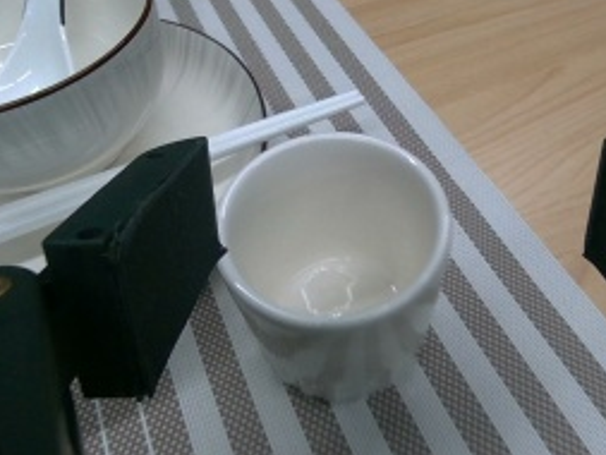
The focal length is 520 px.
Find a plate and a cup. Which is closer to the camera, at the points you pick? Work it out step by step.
Plate: at (211, 101), depth ≈ 24.6 cm
Cup: at (334, 207), depth ≈ 18.0 cm
Comparison: 18.0 < 24.6
Answer: cup
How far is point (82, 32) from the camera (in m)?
0.23
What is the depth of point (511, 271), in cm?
20.6
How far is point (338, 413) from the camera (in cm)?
17.2
